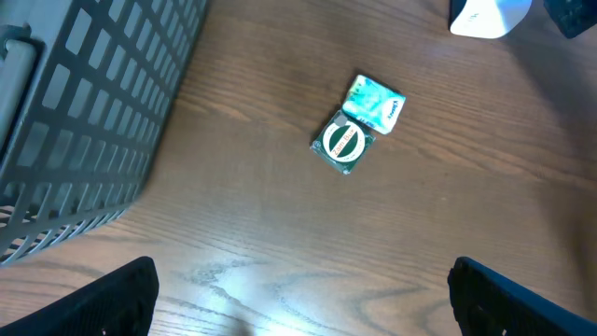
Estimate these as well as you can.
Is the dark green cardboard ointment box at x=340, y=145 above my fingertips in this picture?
yes
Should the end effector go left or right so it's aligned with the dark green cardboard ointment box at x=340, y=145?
right
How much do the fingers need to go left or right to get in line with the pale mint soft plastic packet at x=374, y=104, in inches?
3.8 inches to the right
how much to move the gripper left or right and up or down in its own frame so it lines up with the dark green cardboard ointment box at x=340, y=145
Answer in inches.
2.1 inches to the right, 3.0 inches down
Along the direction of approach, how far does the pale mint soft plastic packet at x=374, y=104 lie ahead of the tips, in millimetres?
327 millimetres
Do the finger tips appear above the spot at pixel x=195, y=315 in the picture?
yes
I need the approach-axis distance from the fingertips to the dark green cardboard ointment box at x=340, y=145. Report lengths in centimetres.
30.2 centimetres
